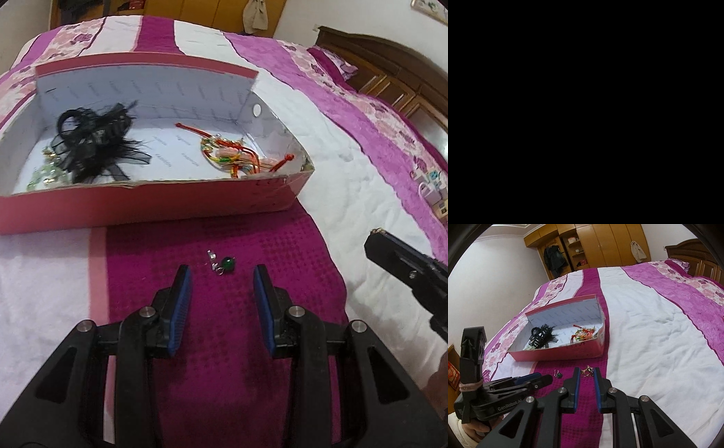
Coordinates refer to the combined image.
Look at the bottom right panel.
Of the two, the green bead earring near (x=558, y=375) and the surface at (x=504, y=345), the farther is the surface at (x=504, y=345).
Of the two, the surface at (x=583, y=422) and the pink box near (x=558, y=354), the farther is the pink box near (x=558, y=354).
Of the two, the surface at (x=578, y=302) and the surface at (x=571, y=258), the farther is the surface at (x=571, y=258).
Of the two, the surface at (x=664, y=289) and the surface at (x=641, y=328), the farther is the surface at (x=664, y=289).
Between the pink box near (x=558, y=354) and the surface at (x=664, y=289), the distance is 60.2 cm.
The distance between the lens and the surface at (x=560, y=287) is 99.0 cm.
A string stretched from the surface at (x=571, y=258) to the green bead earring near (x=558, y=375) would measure 320.1 cm.
